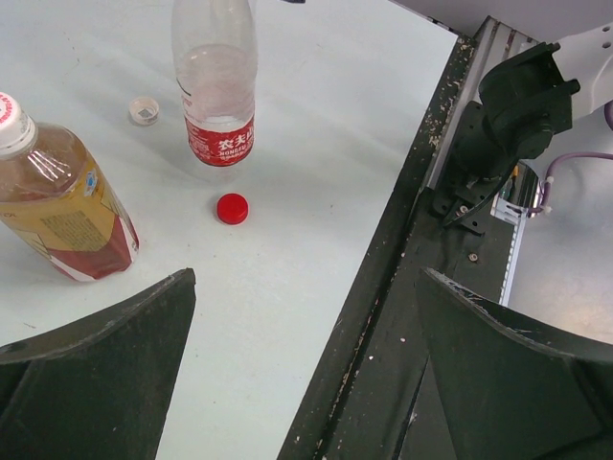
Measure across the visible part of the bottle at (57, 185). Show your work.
Actual size ≈ 7.4 cm
Endpoints: (17, 233), (88, 151)
Apparent size = √((88 − 17)² + (233 − 151)²) = 108 px
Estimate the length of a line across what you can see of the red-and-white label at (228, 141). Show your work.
Actual size ≈ 5.8 cm
Endpoints: (189, 142), (253, 141)
Apparent size = √((253 − 189)² + (142 − 141)²) = 64 px
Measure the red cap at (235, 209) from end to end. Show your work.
Actual size ≈ 3.1 cm
Endpoints: (216, 209), (247, 209)
Apparent size = 247 − 216 = 31 px
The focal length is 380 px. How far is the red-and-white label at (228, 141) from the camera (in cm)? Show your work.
Depth = focal length × actual size / apparent size = 380 × 5.8 / 64 = 34.4 cm
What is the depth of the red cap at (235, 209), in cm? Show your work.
Depth = focal length × actual size / apparent size = 380 × 3.1 / 31 = 38.0 cm
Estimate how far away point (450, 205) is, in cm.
43.8
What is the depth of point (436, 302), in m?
0.126
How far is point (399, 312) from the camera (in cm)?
38.2
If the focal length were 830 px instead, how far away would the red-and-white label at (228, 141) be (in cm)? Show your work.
Depth = focal length × actual size / apparent size = 830 × 5.8 / 64 = 75.2 cm
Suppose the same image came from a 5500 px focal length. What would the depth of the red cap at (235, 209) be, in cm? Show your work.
Depth = focal length × actual size / apparent size = 5500 × 3.1 / 31 = 550.0 cm
